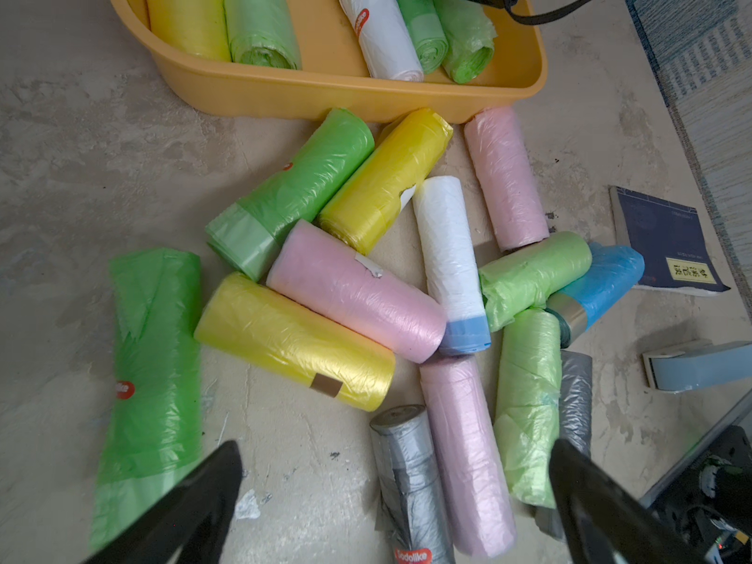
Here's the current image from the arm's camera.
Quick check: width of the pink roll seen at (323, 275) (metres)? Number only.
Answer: 0.046
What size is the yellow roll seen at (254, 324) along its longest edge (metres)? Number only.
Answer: 0.125
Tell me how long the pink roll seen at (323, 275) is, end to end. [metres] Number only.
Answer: 0.127
